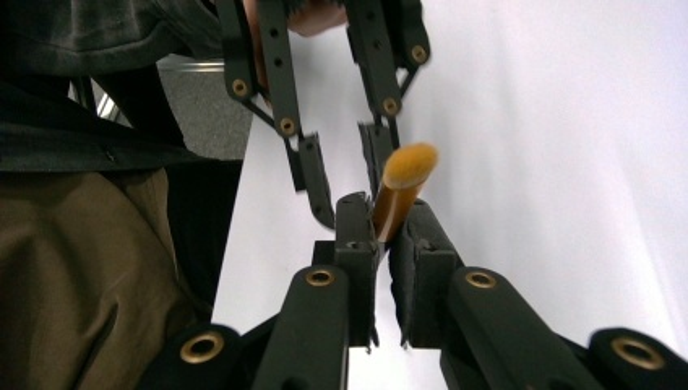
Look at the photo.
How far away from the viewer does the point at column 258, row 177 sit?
10.7 inches
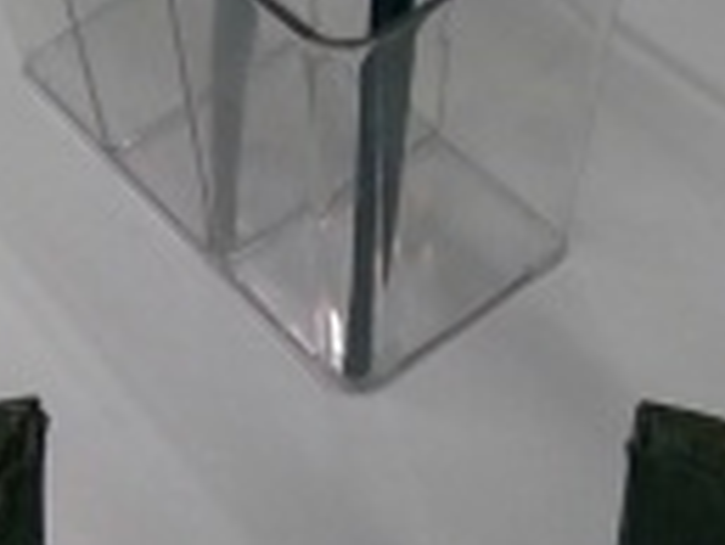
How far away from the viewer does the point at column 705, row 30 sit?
11.6 inches
